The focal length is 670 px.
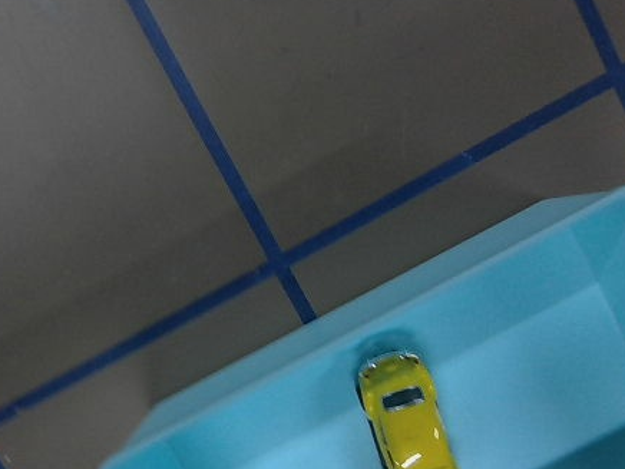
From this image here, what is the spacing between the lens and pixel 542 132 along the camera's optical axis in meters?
0.437

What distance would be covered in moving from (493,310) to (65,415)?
295mm

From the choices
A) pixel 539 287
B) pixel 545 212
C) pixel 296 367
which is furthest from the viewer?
pixel 539 287

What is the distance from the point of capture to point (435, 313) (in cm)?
44.2

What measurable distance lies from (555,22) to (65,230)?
13.16 inches

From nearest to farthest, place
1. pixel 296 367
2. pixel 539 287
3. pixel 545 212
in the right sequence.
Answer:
pixel 296 367, pixel 545 212, pixel 539 287

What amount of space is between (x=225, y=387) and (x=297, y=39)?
8.56 inches

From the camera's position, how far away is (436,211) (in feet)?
1.437

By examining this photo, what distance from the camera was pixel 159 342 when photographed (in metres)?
0.435

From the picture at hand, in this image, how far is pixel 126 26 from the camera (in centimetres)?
41.6

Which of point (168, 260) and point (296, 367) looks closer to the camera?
point (296, 367)

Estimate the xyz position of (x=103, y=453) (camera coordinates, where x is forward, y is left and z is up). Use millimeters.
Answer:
(440, 143, -150)

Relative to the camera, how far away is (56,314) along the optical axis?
43.0 cm

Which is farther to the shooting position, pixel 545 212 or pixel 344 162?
pixel 344 162

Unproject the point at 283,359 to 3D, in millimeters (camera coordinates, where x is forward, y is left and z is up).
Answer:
(371, 16, -70)

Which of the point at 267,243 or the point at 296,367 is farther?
the point at 267,243

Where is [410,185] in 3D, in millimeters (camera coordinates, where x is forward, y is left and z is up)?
(435, -62, 31)

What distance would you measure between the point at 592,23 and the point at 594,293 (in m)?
0.168

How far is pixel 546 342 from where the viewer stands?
17.61 inches

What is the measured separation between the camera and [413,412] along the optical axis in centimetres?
40.9

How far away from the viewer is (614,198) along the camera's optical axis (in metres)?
0.344

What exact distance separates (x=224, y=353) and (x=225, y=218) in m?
0.090

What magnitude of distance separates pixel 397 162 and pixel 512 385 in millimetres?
166
